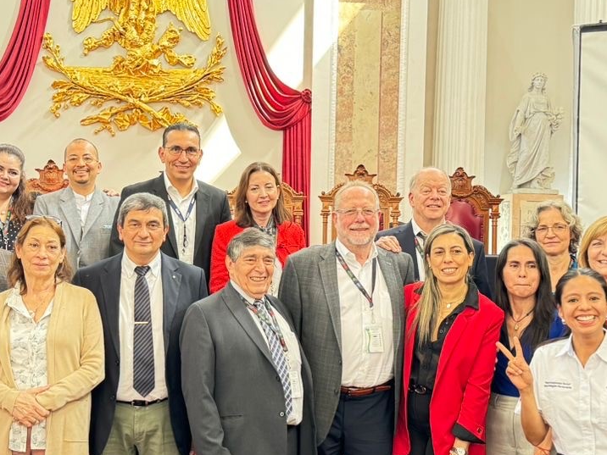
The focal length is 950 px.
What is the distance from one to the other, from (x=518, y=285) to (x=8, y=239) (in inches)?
85.3

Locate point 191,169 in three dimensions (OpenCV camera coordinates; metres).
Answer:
(-0.49, -0.25, 4.07)

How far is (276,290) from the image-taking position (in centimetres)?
394

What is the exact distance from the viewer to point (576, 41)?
5.07m

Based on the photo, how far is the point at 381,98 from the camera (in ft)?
33.2

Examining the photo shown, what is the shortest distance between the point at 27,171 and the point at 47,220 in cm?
657

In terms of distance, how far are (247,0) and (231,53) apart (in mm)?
570

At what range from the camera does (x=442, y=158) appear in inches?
412

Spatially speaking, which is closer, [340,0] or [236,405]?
[236,405]

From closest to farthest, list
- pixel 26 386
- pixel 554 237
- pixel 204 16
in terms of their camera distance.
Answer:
pixel 26 386 → pixel 554 237 → pixel 204 16

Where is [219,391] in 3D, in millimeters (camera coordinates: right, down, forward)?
(-292, 572, 3273)

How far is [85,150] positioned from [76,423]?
143 cm

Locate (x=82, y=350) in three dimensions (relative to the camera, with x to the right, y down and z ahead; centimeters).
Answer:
(-78, 43, 328)

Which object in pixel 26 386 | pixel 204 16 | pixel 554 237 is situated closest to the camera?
pixel 26 386

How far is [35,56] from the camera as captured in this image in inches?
377

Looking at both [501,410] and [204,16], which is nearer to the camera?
[501,410]

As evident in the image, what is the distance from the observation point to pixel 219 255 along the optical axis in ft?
13.1

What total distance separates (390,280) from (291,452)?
750 millimetres

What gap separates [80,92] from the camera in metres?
9.67

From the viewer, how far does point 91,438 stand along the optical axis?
344 centimetres

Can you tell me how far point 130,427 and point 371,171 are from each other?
22.4 ft

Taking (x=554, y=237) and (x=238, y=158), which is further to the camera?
(x=238, y=158)

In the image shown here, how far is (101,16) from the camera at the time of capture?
9.78 meters
